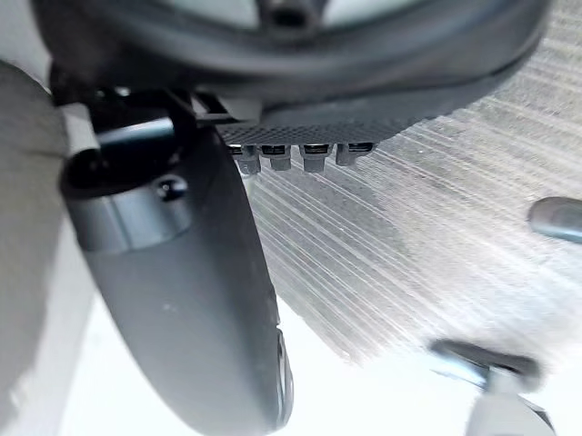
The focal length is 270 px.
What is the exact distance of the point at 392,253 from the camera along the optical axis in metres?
0.62

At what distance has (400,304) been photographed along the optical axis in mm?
613

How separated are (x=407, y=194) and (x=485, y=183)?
0.14m

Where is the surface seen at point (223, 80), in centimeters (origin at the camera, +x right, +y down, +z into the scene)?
(-1.3, -2.6, 5.0)

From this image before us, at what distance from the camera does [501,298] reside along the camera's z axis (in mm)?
504

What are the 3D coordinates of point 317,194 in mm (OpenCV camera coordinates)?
(61, -73, 727)

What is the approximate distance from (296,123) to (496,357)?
648 millimetres

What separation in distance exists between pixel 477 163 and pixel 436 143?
85mm

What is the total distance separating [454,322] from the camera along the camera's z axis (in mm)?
551

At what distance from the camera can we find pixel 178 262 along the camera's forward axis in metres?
0.05

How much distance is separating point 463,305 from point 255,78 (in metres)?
0.63

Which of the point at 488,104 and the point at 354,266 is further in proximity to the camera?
the point at 354,266

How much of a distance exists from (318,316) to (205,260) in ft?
2.40

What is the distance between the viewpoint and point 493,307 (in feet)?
1.68

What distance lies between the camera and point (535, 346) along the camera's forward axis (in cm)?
47.7

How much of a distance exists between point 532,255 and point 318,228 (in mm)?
438

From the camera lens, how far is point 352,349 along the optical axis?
686 mm

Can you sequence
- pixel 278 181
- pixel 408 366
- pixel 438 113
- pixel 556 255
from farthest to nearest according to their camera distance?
pixel 278 181 > pixel 408 366 > pixel 556 255 > pixel 438 113

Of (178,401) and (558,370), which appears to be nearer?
(178,401)

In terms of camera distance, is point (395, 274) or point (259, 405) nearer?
point (259, 405)

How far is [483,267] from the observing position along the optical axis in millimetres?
519

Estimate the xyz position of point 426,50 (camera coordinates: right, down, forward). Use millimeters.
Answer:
(22, -29, 46)

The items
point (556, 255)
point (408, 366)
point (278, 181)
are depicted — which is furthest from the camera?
point (278, 181)
